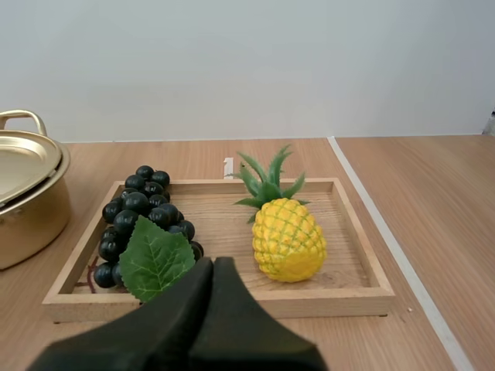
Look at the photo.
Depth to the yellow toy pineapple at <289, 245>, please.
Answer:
216 mm
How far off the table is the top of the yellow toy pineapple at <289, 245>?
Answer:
66 mm
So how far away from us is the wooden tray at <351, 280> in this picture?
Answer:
251 mm
